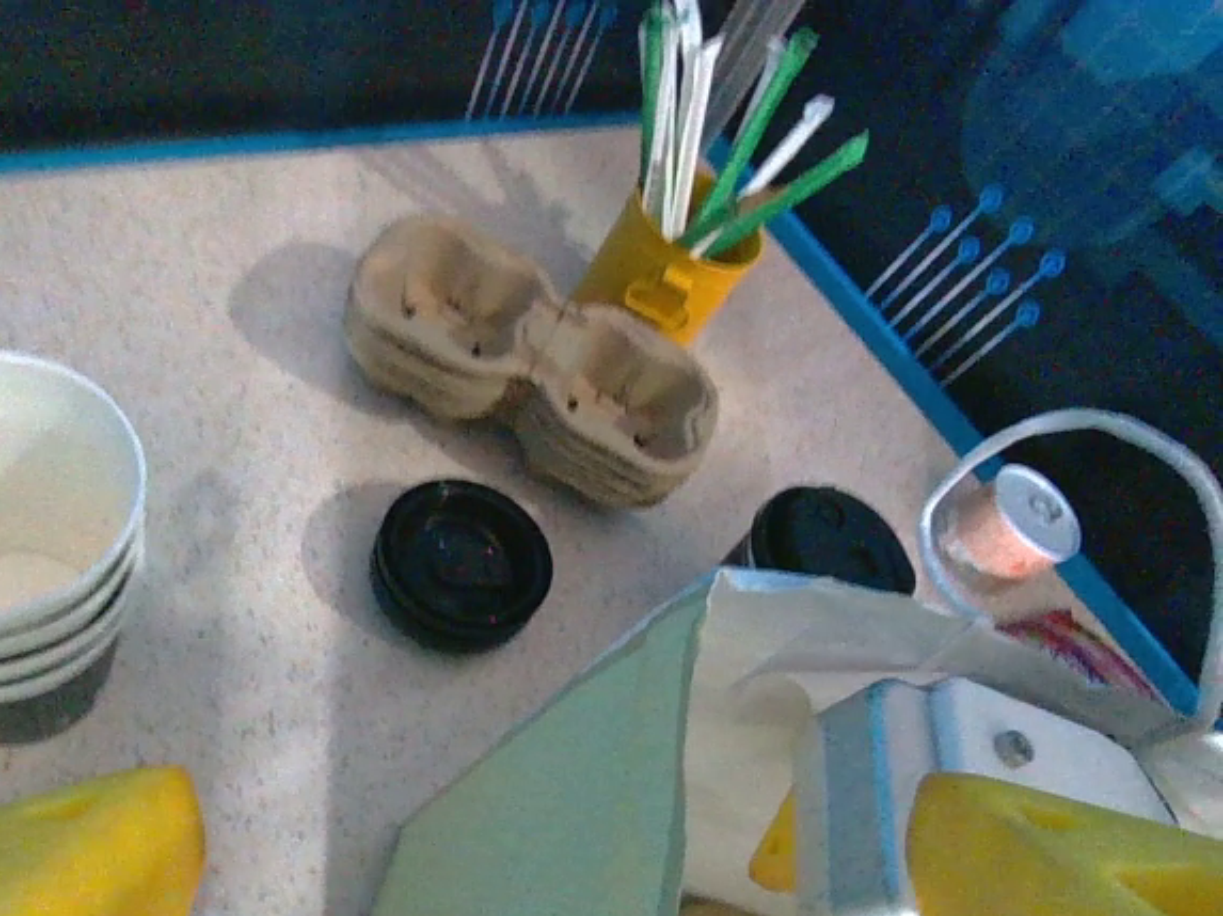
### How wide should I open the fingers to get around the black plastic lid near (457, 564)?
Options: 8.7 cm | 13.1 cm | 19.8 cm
8.7 cm

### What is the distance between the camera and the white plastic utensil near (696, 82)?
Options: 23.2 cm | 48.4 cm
48.4 cm

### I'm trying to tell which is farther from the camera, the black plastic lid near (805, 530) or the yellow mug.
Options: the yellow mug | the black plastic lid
the yellow mug

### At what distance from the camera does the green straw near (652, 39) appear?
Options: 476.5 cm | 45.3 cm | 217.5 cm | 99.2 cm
45.3 cm

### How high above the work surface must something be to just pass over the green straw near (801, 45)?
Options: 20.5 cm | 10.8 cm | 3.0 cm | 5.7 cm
20.5 cm

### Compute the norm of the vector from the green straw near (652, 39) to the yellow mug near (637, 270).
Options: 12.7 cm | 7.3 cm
12.7 cm

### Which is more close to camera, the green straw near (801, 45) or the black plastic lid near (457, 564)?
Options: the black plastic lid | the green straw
the black plastic lid

